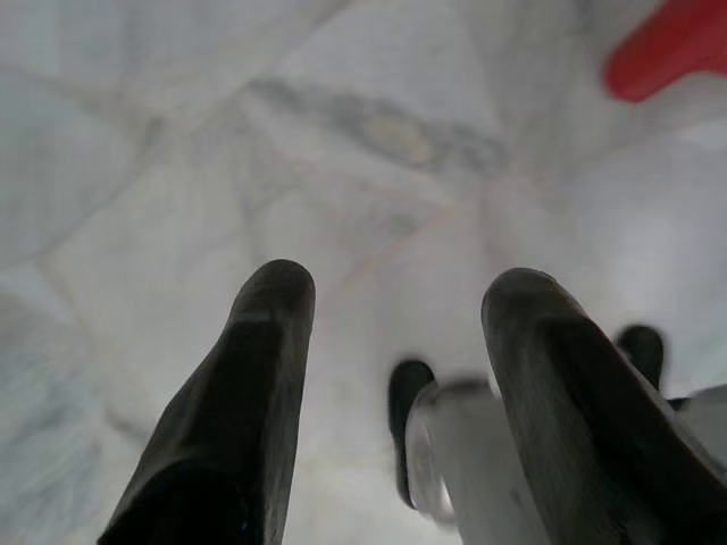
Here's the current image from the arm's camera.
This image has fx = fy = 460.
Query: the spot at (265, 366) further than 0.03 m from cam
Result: yes
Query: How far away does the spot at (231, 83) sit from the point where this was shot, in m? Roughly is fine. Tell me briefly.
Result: It's about 0.67 m away.
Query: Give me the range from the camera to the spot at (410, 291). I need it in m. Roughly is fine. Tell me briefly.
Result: Depth: 0.66 m.
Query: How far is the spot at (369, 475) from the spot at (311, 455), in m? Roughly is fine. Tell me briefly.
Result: Straight line: 0.09 m.
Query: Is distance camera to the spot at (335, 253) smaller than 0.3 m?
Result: no
